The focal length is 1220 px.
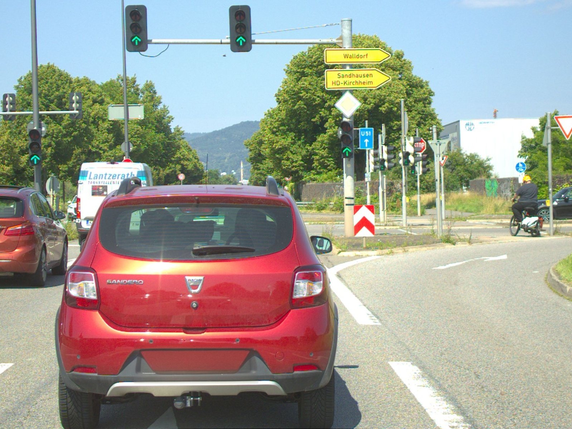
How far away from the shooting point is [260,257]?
724 centimetres

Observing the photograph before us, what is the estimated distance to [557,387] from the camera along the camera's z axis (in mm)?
9594

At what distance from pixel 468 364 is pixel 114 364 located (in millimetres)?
4546

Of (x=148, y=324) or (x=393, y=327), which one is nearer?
(x=148, y=324)

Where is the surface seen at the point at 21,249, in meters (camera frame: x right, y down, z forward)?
(-3.99, 0.53, 18.42)

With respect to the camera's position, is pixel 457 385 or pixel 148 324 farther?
pixel 457 385

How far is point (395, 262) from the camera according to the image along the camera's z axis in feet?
83.3

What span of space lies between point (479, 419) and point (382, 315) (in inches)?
261

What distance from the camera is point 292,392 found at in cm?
713

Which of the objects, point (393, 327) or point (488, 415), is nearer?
point (488, 415)

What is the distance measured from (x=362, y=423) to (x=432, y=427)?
1.72ft

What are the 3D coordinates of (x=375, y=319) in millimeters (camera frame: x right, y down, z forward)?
(1045, 1221, 14334)

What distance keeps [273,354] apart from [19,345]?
5692mm

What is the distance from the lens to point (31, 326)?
44.6ft

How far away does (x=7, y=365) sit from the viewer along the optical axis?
10663 millimetres

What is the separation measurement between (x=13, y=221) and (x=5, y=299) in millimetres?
1749

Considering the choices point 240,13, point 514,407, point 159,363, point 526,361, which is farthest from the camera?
point 240,13

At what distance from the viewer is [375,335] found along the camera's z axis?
1273cm

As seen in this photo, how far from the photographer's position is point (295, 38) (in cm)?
3723

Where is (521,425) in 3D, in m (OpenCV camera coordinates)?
(1.52, 1.36, 7.96)

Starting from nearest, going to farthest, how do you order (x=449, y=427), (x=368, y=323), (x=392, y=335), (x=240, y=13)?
(x=449, y=427) → (x=392, y=335) → (x=368, y=323) → (x=240, y=13)

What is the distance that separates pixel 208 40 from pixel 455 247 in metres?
10.9

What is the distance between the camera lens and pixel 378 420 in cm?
808
